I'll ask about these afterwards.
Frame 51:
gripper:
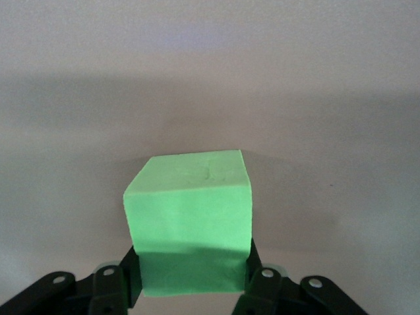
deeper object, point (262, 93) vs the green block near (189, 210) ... Point (262, 93).
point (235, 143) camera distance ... 163 mm.
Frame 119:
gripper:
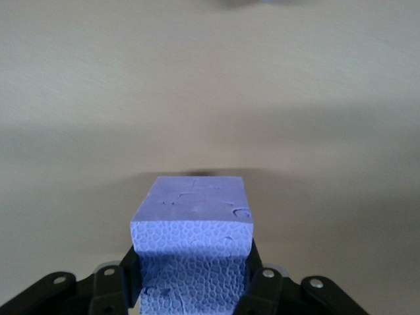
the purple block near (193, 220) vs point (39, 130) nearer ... The purple block near (193, 220).
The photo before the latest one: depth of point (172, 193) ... 112 mm.
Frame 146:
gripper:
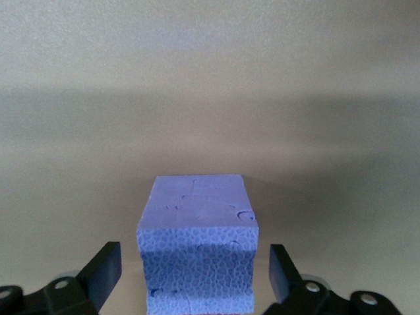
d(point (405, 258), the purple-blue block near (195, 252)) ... 187 mm.
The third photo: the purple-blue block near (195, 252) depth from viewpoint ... 120 mm.
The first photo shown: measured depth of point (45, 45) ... 144 mm.
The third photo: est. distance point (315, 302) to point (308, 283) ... 11 mm.
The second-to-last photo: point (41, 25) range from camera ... 192 mm.
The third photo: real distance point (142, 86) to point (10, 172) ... 107 mm.
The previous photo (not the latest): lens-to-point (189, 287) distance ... 132 mm.
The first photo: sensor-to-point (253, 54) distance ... 139 mm.
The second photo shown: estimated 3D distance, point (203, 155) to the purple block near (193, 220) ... 95 mm.
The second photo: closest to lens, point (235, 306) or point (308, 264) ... Point (235, 306).
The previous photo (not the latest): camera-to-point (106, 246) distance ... 230 mm.
